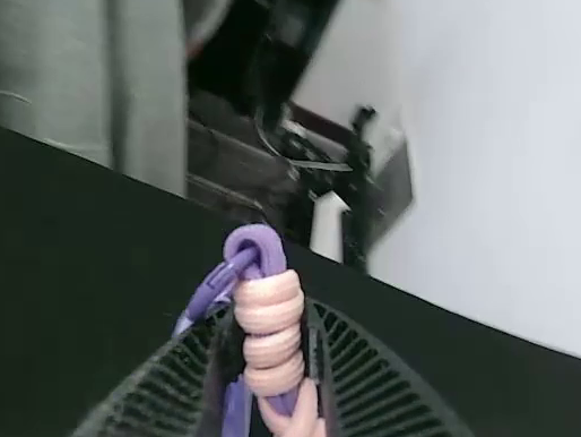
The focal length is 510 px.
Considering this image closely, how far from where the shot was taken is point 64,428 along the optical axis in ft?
1.035

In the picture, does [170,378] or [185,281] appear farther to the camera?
[185,281]

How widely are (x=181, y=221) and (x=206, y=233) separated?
2.3 centimetres

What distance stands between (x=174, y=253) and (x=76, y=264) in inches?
2.86

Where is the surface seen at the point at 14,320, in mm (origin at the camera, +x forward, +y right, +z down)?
(343, -181, 67)

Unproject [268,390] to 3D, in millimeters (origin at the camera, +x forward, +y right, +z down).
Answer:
(124, -5, 41)

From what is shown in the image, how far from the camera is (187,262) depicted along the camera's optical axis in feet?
1.364

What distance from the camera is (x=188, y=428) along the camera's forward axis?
8.9 cm

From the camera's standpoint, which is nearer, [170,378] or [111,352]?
[170,378]

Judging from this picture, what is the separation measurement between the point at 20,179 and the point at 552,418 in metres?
0.495

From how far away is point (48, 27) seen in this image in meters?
0.502

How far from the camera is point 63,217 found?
40.1 cm

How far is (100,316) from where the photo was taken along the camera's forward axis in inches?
14.35

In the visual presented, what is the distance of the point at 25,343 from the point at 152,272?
0.321 ft

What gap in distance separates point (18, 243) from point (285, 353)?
31.8 cm

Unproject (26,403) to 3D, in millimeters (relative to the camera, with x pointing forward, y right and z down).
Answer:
(316, -160, 112)

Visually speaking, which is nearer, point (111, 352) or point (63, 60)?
point (111, 352)

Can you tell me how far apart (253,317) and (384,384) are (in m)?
0.038

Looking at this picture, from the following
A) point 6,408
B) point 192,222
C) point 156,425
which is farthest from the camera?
point 192,222

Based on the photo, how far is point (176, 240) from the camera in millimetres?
425

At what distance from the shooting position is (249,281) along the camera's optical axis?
0.128 metres

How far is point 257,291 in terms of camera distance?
0.409 ft

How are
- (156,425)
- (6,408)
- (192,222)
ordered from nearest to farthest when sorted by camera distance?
(156,425) → (6,408) → (192,222)
